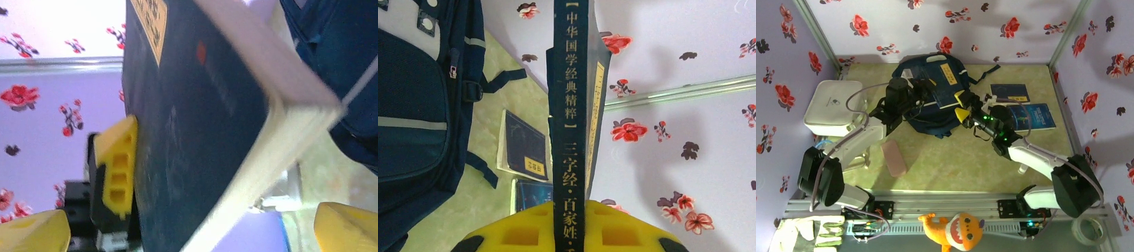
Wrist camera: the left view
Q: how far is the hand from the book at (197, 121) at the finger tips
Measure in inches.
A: 1.4
